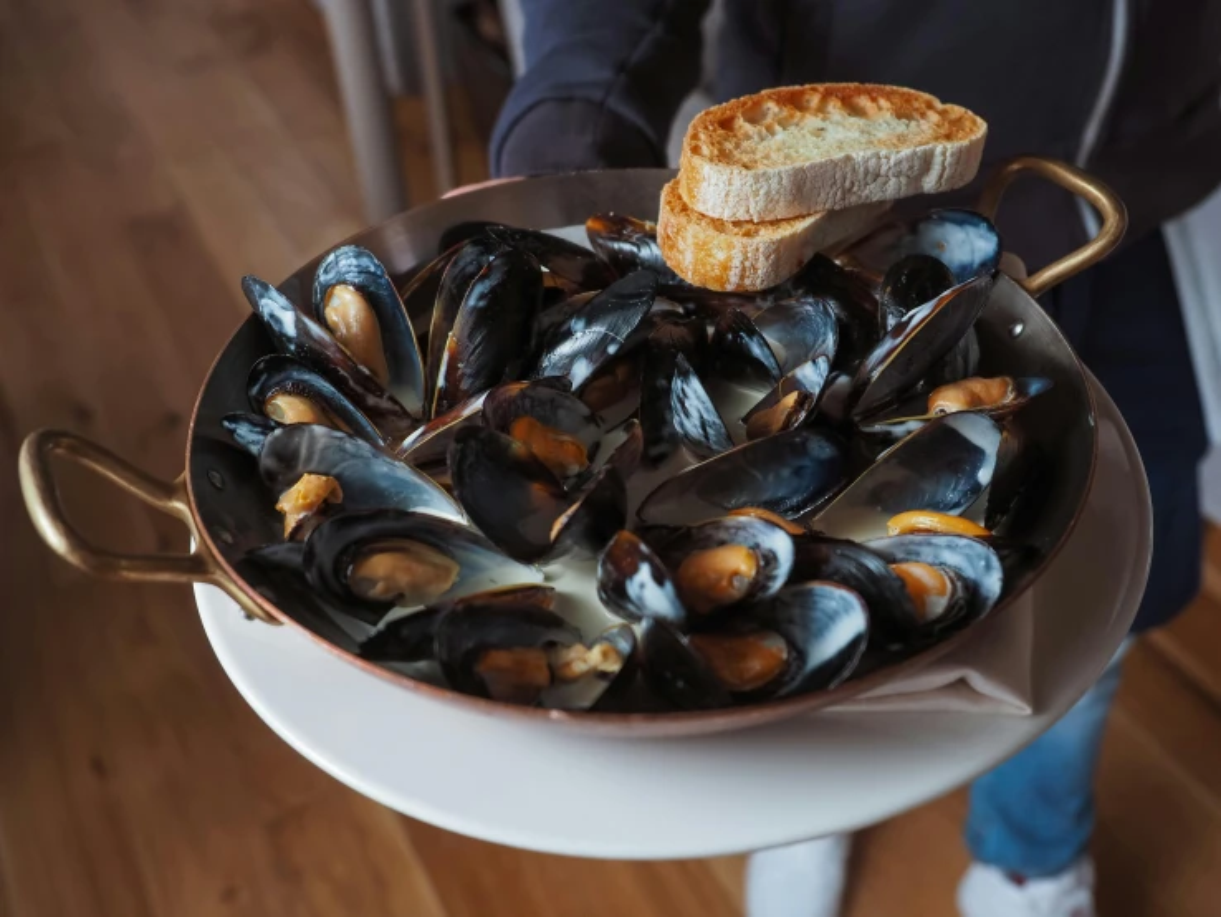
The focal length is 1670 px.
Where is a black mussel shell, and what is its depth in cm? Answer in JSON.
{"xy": [416, 530], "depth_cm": 48.8}
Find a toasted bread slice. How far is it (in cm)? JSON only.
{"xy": [826, 149], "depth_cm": 57.9}
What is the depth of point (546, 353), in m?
0.556
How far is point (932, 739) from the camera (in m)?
0.484
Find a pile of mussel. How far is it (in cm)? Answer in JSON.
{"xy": [641, 462], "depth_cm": 54.2}
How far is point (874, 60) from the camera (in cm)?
73.8
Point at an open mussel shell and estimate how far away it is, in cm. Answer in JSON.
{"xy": [760, 649], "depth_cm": 47.1}
